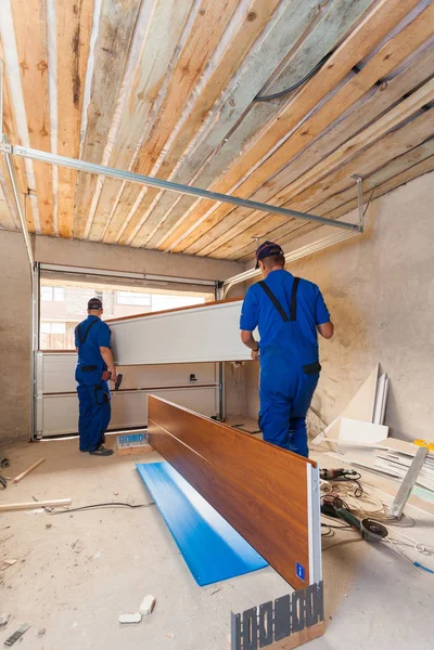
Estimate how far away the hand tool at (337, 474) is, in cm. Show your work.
Edges: (319, 474), (360, 474)
Physical span across the line of sight ~ 35.6 cm
Span in the image = 360 - 319 = 41 px
Focal length ~ 330 px
Depth = focal length * physical span / span in the image = 330 * 35.6 / 41 = 286.5 cm
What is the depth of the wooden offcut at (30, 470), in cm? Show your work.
Edges: (12, 483), (44, 459)
Physical span across the line of sight ~ 36.2 cm
Span in the image = sqrt((44 - 12)**2 + (483 - 459)**2) = 40 px
Depth = focal length * physical span / span in the image = 330 * 36.2 / 40 = 298.7 cm
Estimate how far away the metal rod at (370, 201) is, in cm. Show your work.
Edges: (377, 183), (363, 214)
Physical span across the line of sight ~ 35.9 cm
Span in the image = sqrt((377 - 363)**2 + (214 - 183)**2) = 34 px
Depth = focal length * physical span / span in the image = 330 * 35.9 / 34 = 348.4 cm
